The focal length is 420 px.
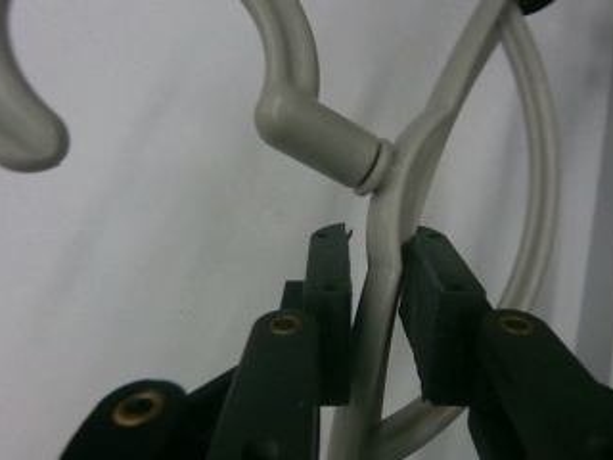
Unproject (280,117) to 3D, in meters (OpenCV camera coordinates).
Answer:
(-0.004, -0.020, 0.075)

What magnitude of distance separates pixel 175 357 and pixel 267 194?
0.076 metres

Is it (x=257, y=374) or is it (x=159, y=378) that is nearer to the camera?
(x=257, y=374)

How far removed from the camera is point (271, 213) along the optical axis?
180 mm

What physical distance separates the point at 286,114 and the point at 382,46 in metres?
0.151

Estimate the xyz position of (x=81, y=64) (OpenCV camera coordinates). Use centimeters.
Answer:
(-12.4, -9.2, 23.8)

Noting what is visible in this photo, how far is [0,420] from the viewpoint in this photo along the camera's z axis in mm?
170

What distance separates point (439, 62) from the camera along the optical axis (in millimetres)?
192

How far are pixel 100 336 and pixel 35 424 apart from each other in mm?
38

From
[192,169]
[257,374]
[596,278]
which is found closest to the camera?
[257,374]

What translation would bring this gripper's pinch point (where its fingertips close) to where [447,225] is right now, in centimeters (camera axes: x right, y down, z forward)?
(3.7, -0.8, 5.0)

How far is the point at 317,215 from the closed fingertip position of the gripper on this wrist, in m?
0.067

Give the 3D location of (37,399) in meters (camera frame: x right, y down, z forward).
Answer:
(-0.105, 0.067, 0.171)

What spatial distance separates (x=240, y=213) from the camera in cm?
18.3

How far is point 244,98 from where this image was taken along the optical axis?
20.6 centimetres

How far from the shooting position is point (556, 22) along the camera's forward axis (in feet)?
0.614

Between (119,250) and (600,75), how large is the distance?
22.6 cm

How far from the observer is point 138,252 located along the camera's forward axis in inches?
7.34

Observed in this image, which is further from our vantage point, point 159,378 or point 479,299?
point 159,378

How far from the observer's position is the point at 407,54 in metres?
0.197

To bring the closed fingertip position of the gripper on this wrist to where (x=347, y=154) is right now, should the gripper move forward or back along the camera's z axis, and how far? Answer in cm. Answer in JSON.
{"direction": "back", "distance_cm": 2.9}

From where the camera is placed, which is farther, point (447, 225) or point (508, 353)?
point (447, 225)

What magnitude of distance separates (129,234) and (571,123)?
0.651ft

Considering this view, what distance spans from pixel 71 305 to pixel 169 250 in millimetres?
47

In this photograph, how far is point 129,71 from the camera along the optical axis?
0.229 metres

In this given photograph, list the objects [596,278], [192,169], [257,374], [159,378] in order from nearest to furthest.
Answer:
[257,374] < [596,278] < [159,378] < [192,169]

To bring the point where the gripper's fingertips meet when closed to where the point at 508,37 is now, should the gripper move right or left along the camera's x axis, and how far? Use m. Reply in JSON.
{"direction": "right", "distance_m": 0.038}
